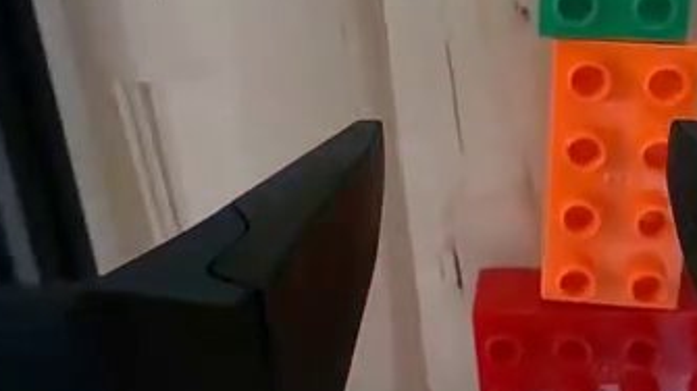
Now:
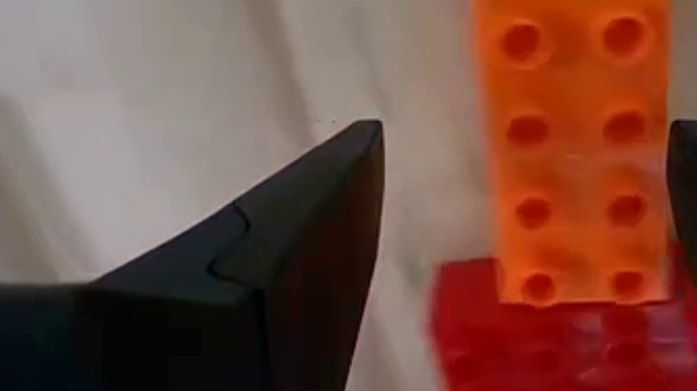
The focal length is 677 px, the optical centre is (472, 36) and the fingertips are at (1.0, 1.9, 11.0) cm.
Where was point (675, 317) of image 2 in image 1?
[685, 322]
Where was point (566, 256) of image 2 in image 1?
[601, 259]
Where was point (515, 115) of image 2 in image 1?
[575, 137]
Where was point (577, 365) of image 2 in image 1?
[599, 358]
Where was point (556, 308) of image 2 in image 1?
[587, 305]
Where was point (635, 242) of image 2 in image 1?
[657, 253]
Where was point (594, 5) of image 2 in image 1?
[647, 57]
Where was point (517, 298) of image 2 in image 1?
[555, 291]
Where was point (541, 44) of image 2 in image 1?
[603, 83]
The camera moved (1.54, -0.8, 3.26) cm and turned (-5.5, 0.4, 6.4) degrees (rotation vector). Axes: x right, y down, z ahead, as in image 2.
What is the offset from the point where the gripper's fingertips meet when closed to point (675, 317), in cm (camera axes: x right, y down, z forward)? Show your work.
Same point in image 1: (685, 322)
Lens distortion: small
Without the rotation = (685, 322) rotated by (5.5, -0.4, -6.4) degrees = (699, 224)
Shift in y = 224 - 317 = -93 px
Pixels from centre = 224 - 36 = 188 px
Depth = (focal length * move down - pixels from centre * move ahead) / shift = (677 * (-0.8) - 188 * 3.26) / (-93) = (-541.6 - 612.88) / (-93) = -1154.48 / (-93) = 12.4 cm
Right of the camera = (x - centre x) * depth / focal length = (675 - 472) * 12.4 / 677 = 3.7 cm
Down from the camera = (y - centre y) * depth / focal length = (317 - 36) * 12.4 / 677 = 5.1 cm
Offset = (right, down, depth) - fingertips = (3.7, 5.1, 12.4) - (1.0, 1.9, 11.0) = (2.7, 3.2, 1.4) cm
Between the fingers? no
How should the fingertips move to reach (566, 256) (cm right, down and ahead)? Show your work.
Same point in image 1: (601, 259)
Lens distortion: small
Without the rotation = (601, 259) rotated by (5.5, -0.4, -6.4) degrees = (613, 174)
Shift in y = 174 - 256 = -82 px
Pixels from centre = 174 - 36 = 138 px
Depth = (focal length * move down - pixels from centre * move ahead) / shift = (677 * (-0.8) - 138 * 3.26) / (-82) = (-541.6 - 449.88) / (-82) = -991.48 / (-82) = 12.1 cm
Right of the camera = (x - centre x) * depth / focal length = (566 - 472) * 12.1 / 677 = 1.7 cm
Down from the camera = (y - centre y) * depth / focal length = (256 - 36) * 12.1 / 677 = 3.9 cm
Offset = (right, down, depth) - fingertips = (1.7, 3.9, 12.1) - (1.0, 1.9, 11.0) = (0.7, 2.0, 1.1) cm
Between the fingers? no
